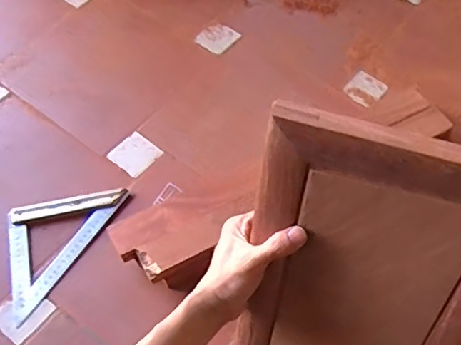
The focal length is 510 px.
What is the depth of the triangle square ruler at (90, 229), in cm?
78.1
